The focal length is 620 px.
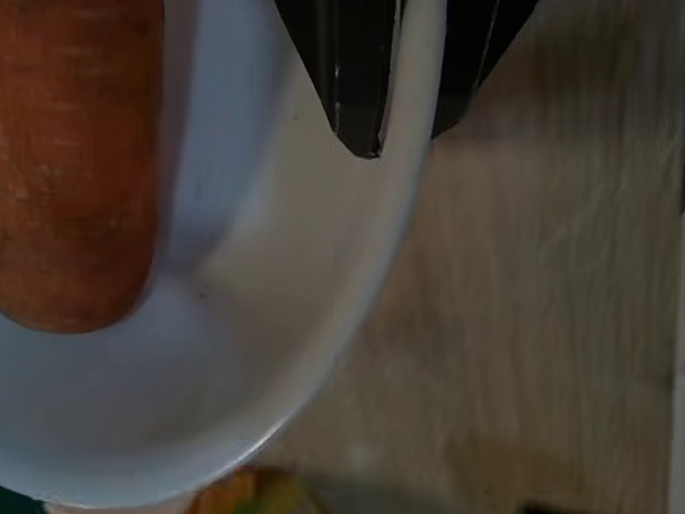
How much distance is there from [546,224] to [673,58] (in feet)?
0.183

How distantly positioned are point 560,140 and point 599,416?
0.312 feet

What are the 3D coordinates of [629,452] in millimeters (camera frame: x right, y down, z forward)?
(93, 63, 205)

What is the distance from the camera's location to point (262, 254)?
0.123 m

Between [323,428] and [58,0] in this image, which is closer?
[58,0]

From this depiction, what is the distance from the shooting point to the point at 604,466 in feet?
0.702

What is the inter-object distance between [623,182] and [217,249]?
0.106 meters

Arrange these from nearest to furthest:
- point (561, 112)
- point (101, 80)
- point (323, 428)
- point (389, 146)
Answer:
point (389, 146) → point (101, 80) → point (561, 112) → point (323, 428)

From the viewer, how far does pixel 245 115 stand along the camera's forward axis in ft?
0.419

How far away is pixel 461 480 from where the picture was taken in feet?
0.852

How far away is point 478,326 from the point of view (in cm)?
21.2

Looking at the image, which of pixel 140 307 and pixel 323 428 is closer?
pixel 140 307

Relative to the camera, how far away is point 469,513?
267 millimetres

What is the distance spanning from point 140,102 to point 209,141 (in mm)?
26

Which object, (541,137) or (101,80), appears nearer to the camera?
(101,80)

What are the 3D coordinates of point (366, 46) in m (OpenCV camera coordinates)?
(0.003, -0.024, 0.070)

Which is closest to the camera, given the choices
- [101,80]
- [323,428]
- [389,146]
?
[389,146]

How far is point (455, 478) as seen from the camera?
261mm

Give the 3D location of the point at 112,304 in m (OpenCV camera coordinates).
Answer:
(-0.044, 0.009, 0.118)

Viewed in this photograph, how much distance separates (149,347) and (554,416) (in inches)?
5.83

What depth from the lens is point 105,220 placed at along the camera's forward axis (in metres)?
0.112

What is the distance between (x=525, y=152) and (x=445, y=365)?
92 millimetres

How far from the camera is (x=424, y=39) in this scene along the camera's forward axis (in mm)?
65
